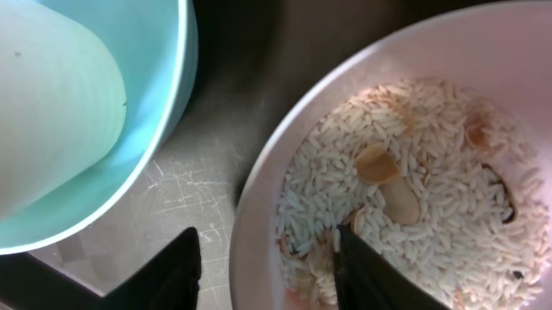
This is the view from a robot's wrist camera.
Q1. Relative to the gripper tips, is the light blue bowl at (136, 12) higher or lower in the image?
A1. Higher

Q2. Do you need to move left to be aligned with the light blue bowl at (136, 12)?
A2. Yes

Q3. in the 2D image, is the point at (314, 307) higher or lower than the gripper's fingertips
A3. Lower

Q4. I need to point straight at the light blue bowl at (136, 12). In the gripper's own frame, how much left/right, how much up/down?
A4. Left 0.046 meters, then up 0.070 meters

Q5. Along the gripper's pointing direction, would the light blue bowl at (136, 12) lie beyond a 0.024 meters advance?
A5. Yes

